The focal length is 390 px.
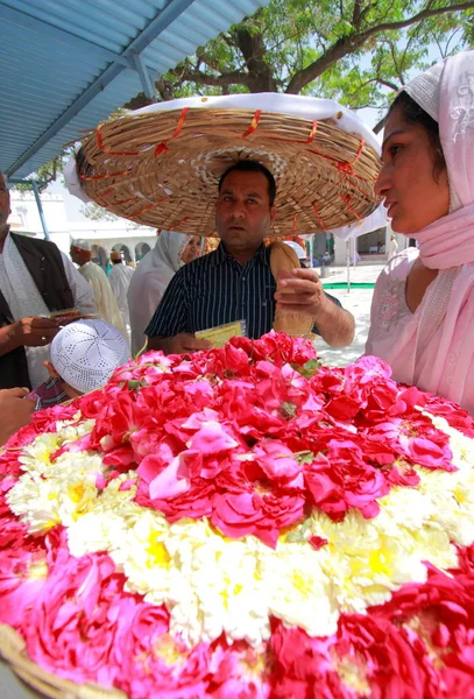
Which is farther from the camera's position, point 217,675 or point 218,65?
point 218,65

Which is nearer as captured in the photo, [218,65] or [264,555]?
[264,555]

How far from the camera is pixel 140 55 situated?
3031 millimetres

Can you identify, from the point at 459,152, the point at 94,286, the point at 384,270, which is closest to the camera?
the point at 459,152

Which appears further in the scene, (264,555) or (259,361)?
(259,361)

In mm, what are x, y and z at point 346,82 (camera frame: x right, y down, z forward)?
(2398, -5856, 8523)

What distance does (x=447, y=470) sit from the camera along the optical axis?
0.71m

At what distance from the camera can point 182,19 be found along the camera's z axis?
2719 millimetres

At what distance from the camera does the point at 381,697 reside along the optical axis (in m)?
0.46

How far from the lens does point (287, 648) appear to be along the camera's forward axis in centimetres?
48

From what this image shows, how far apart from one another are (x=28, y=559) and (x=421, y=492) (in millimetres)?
653

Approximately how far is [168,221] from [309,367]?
5.52 ft

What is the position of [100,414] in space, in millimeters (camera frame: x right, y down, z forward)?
(-300, 142, 856)

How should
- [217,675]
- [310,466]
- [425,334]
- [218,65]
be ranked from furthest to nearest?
[218,65], [425,334], [310,466], [217,675]

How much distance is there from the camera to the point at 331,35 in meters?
6.30

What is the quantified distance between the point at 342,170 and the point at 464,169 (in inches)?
24.6

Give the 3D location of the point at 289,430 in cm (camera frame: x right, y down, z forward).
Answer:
(10, 16, 76)

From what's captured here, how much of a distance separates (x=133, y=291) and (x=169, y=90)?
186 inches

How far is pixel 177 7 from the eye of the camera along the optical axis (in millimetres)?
2559

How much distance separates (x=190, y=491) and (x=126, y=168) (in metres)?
1.58

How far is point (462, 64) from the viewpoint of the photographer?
1031mm

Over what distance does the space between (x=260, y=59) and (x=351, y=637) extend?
22.8 ft

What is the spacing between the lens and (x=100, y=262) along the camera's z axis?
77.7 feet
